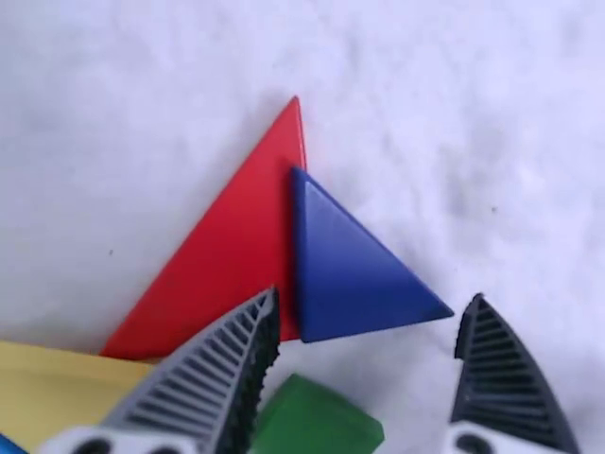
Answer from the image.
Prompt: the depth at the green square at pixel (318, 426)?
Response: 132 mm

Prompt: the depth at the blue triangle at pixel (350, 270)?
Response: 116 mm

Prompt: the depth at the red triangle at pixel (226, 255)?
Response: 117 mm

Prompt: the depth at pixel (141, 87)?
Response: 105 mm

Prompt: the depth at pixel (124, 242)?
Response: 117 mm

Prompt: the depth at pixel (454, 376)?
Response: 136 mm

